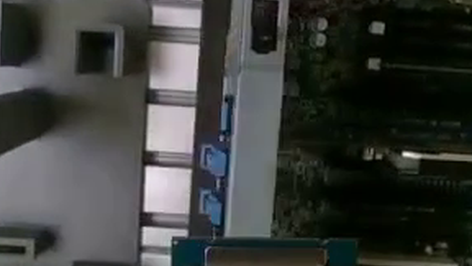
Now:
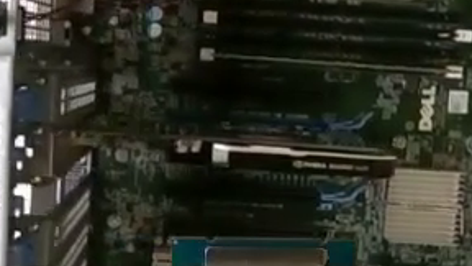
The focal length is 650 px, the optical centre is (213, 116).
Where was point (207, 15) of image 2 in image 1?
[374, 26]
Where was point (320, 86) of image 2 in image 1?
out of view
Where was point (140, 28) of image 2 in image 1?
[302, 38]
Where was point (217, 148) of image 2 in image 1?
[405, 156]
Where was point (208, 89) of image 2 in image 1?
[367, 97]
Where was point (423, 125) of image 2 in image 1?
out of view
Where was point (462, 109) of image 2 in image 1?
out of view
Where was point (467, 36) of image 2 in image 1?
out of view
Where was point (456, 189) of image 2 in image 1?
out of view
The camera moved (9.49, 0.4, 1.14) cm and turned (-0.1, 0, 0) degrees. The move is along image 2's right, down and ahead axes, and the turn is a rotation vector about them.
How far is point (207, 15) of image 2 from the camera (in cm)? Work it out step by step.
Same point in image 1: (374, 26)
Lens distortion: small
Corrected for the turn = (374, 26) rotated by (0.1, 0, 0) degrees = (374, 25)
Shift in x = 374 − 207 = 167 px
Pixels from centre = 374 − 213 = 161 px
Depth = (focal length × move right − pixels from centre × move ahead) / shift = (650 × 9.49 − 161 × 1.14) / 167 = (6168.5 − 183.54) / 167 = 5984.96 / 167 = 35.8 cm
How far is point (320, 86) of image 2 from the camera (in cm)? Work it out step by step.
Same point in image 1: out of view, so can't triangulate
Depth by eye ≈ 37.9 cm
